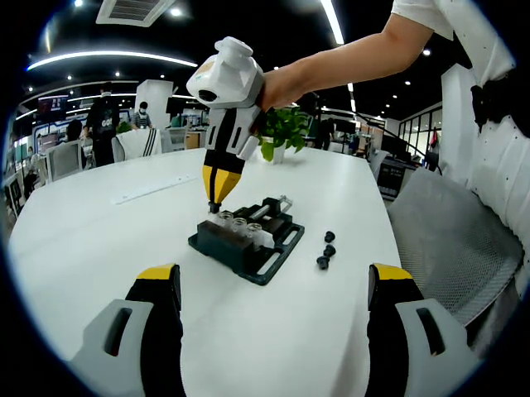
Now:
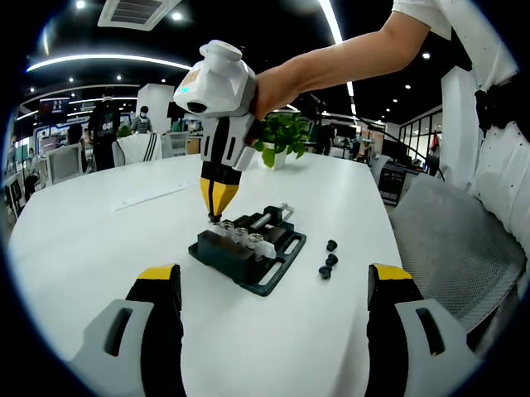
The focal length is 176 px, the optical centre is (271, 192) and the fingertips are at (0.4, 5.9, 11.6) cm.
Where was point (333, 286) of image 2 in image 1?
[332, 277]
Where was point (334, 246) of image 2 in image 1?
[332, 237]
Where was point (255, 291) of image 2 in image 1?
[253, 280]
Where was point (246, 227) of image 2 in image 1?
[245, 218]
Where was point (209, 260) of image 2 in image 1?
[208, 250]
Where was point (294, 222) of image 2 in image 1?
[292, 213]
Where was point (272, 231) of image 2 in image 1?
[271, 222]
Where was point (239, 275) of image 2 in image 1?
[238, 265]
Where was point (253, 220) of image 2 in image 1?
[252, 211]
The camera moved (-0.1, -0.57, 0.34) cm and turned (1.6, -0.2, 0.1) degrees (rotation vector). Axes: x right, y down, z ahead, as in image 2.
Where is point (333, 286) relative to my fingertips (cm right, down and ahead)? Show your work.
In image 1: (332, 277)
Lens distortion: too large to triangulate
Depth ≈ 19.5 cm
Right of the camera ≈ 8.2 cm
Down from the camera ≈ 12.3 cm
Offset = (right, down, depth) - fingertips = (8.2, 12.3, 19.5) - (0.4, 5.9, 11.6) = (7.8, 6.4, 7.9) cm
Between the fingers? no
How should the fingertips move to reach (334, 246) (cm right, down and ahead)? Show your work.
In image 1: (332, 237)
Lens distortion: small
Corrected for the turn = (332, 237) rotated by (-1.6, 0.2, -0.1) degrees = (333, 242)
Shift in y = 242 - 246 = -4 px, too small to triangulate
Depth ≈ 27.0 cm
Right of the camera ≈ 10.6 cm
Down from the camera ≈ 8.9 cm
Offset = (right, down, depth) - fingertips = (10.6, 8.9, 27.0) - (0.4, 5.9, 11.6) = (10.2, 3.0, 15.4) cm
Between the fingers? no
